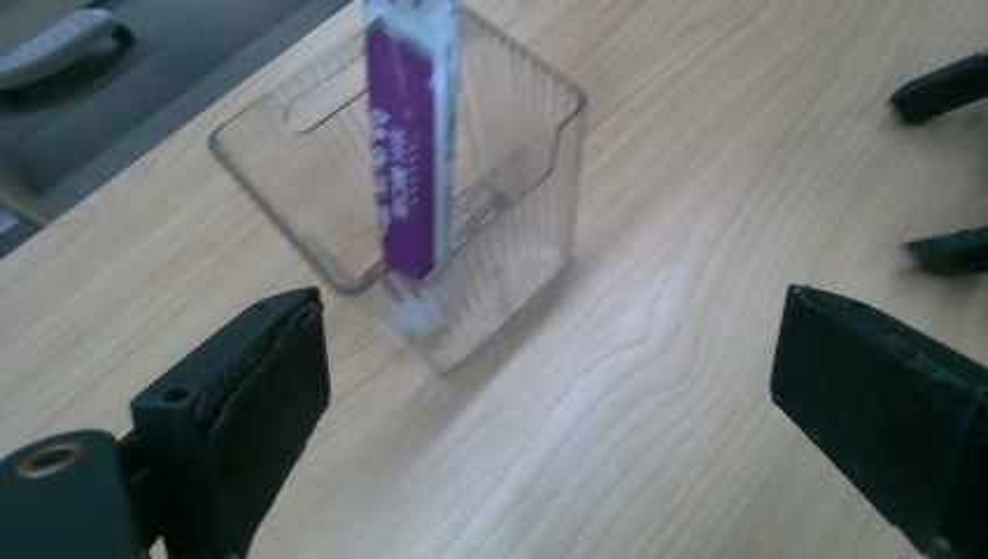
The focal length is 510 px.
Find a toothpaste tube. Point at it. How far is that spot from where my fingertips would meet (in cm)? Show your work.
Where the fingertips would meet: pixel (537, 313), depth ≈ 11.4 cm
Toothpaste tube: pixel (413, 26), depth ≈ 19.0 cm
Ahead = object depth - fingertip depth = 19.0 - 11.4 = 7.6 cm
Right of the fingertips ≈ -4.0 cm
Down from the fingertips ≈ -10.3 cm
Distance = sqrt(ahead^2 + right^2 + down^2) = sqrt(7.6^2 + (-4.0)^2 + (-10.3)^2) = 13.4 cm
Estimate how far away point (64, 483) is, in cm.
5.3
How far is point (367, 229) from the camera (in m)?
0.26
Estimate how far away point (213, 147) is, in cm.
17.7
